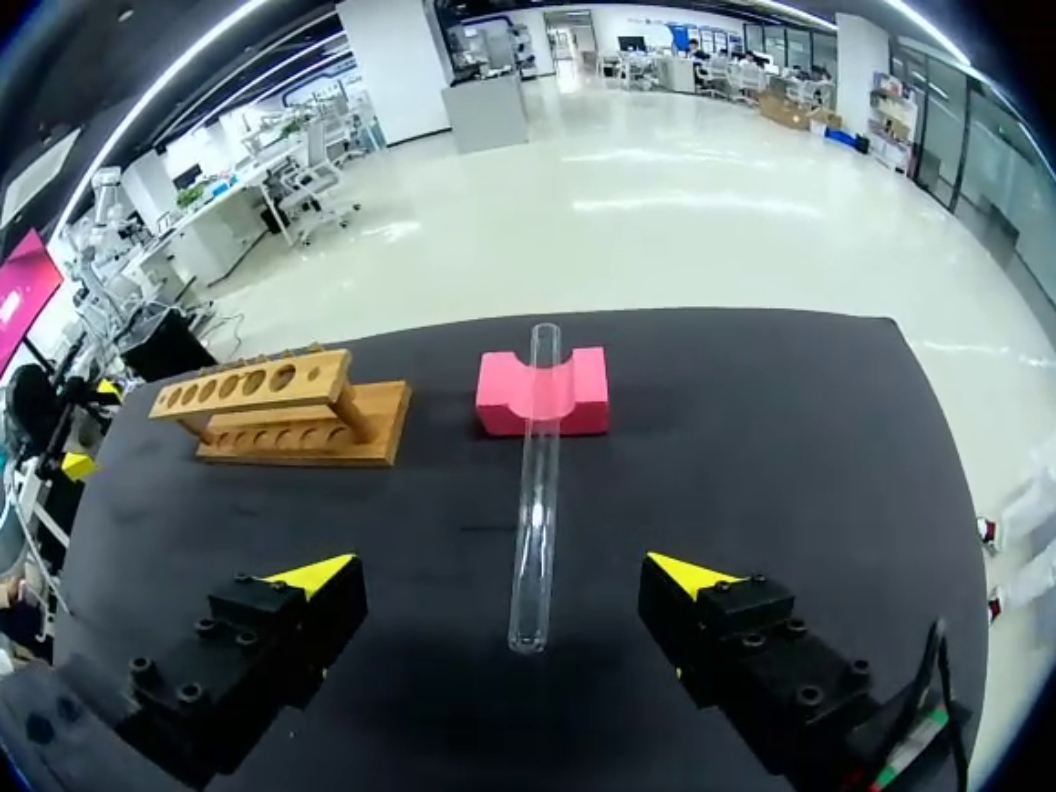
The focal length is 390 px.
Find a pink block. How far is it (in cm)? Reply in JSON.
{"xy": [575, 400], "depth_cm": 22.2}
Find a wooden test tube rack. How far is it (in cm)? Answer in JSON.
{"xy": [270, 396], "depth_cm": 20.3}
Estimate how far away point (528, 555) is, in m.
0.210
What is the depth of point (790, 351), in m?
0.255
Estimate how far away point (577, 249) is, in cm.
177.5
